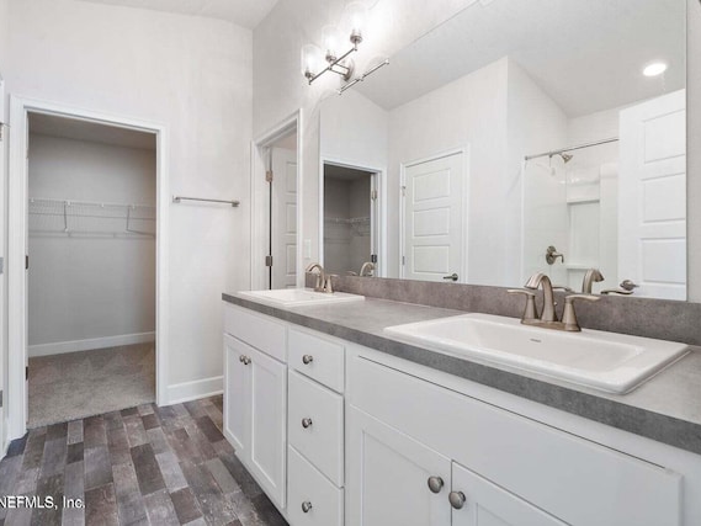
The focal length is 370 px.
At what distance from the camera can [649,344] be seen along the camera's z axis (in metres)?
0.91

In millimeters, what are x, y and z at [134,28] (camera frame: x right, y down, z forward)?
(-1497, -1623, 2523)

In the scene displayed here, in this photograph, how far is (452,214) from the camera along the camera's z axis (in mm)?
1507

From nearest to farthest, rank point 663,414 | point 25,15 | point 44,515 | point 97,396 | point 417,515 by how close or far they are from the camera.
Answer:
point 663,414 → point 417,515 → point 44,515 → point 25,15 → point 97,396

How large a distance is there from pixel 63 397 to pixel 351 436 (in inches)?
107

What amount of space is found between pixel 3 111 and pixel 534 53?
265 centimetres

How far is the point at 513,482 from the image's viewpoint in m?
0.71

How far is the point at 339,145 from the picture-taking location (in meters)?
2.11

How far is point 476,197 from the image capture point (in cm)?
141

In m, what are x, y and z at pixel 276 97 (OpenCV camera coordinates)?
(-0.54, -1.21, 2.70)

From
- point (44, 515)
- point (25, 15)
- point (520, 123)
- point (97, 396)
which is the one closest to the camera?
point (520, 123)

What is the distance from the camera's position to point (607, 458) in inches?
23.3

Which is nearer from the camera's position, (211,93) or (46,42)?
(46,42)

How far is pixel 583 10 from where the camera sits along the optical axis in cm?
114

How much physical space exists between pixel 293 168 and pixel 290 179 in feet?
0.29

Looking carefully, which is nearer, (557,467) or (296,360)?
(557,467)

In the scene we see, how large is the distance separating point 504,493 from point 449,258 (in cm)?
94

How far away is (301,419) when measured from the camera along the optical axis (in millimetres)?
1344

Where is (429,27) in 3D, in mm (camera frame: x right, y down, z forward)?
(338, -1017, 1610)

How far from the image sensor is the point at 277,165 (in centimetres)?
294

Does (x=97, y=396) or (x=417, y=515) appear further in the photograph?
(x=97, y=396)

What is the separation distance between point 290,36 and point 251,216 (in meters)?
1.32

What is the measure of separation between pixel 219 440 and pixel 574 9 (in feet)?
8.34
